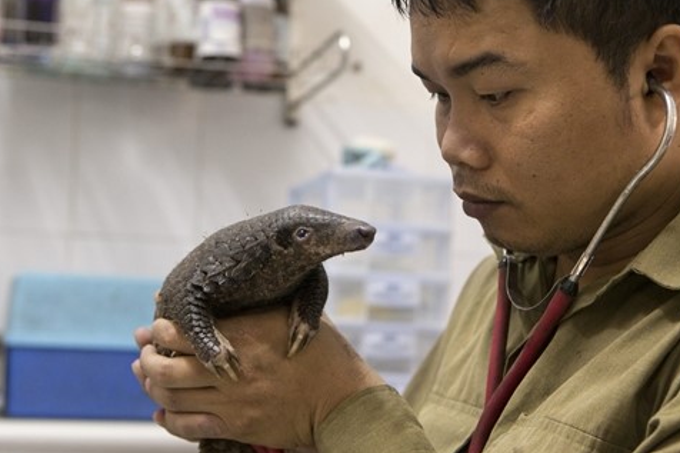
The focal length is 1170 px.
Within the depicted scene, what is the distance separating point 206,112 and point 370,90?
0.45m

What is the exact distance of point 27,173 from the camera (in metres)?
2.83

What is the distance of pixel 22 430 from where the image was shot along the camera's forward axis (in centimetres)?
231

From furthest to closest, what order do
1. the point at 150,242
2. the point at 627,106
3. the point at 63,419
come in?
the point at 150,242
the point at 63,419
the point at 627,106

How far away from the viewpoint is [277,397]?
1097 millimetres

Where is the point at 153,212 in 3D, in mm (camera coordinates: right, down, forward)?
(-465, -36, 2921)

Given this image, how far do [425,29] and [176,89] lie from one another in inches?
75.9

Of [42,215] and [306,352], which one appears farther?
[42,215]

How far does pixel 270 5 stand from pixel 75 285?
80cm

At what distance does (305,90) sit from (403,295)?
2.16 ft

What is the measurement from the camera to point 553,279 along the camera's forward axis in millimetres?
1256

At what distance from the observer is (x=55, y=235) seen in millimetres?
2853

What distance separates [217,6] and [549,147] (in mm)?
1704

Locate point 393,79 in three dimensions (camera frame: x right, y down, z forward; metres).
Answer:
(0.14, -0.39, 3.13)

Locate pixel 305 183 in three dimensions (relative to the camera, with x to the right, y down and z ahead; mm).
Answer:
(-86, -106, 2882)

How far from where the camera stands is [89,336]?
2.53 metres

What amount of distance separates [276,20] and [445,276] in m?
0.73

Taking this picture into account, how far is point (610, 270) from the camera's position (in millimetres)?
1158

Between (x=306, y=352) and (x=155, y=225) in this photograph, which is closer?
(x=306, y=352)

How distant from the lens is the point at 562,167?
1.04 meters

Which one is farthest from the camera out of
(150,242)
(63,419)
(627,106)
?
(150,242)

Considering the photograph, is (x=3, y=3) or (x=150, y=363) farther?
(x=3, y=3)

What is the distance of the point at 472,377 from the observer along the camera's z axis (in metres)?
1.27
